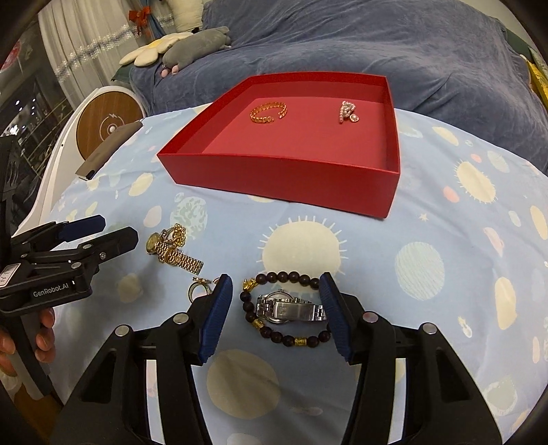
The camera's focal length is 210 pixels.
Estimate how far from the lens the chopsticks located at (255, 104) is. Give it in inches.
no chopsticks in view
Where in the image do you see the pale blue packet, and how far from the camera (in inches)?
pale blue packet not found
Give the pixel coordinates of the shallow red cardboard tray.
(284, 178)
